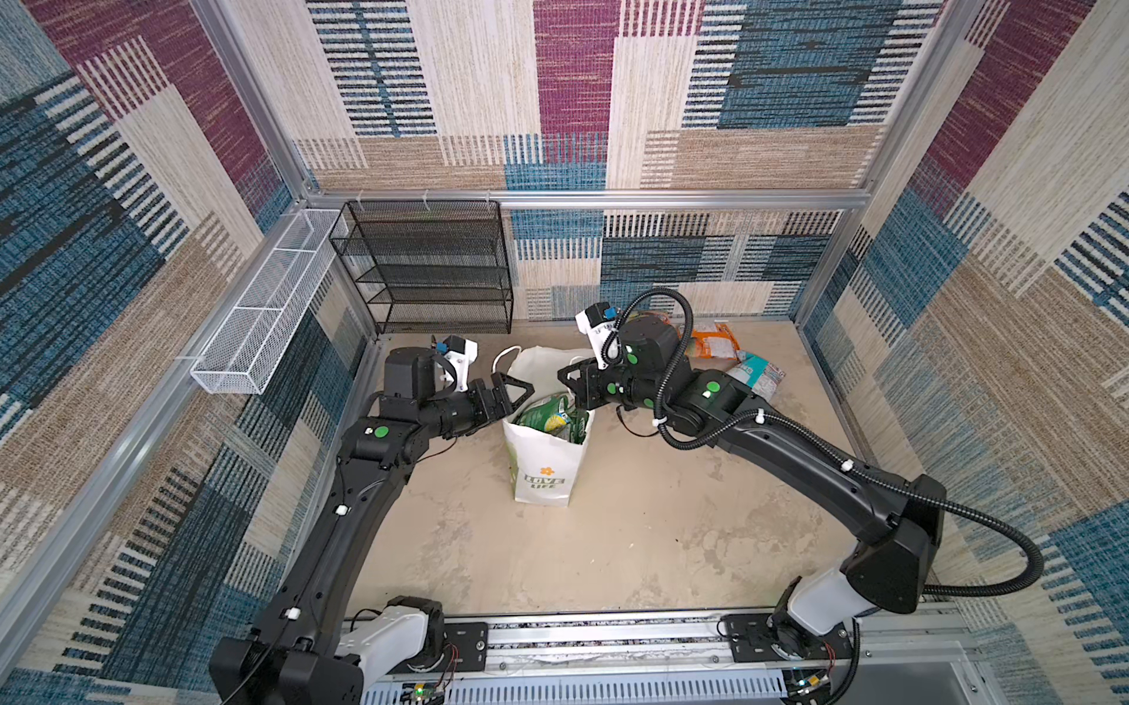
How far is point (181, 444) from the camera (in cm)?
64.9
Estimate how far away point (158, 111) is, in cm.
62.1
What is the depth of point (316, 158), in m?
0.91
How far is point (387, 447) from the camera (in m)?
0.50
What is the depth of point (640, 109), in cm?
84.9
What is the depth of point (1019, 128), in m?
0.66
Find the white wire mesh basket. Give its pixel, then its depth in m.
(243, 356), 0.711 m
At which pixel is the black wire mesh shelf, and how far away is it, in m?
(426, 266), 1.129 m
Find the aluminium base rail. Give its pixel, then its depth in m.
(677, 657), 0.741 m
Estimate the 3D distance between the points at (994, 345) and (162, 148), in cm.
127.2
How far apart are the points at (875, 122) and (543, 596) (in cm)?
111.4
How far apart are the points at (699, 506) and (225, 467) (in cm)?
85.8
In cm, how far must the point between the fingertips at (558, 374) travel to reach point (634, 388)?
16.3
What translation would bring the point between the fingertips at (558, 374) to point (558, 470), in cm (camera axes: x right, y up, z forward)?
-0.2, -17.0, 6.0
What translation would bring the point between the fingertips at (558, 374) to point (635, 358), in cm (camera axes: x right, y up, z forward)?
9.8, 2.3, -17.2
